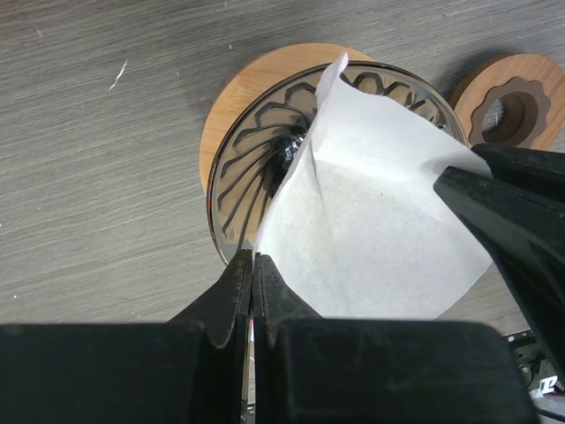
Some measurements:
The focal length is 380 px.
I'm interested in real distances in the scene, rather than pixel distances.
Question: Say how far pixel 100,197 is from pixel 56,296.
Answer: 0.110 m.

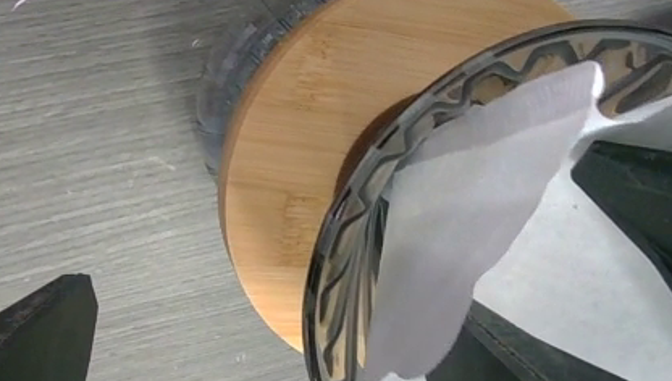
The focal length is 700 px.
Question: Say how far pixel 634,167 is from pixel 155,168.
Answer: 0.184 m.

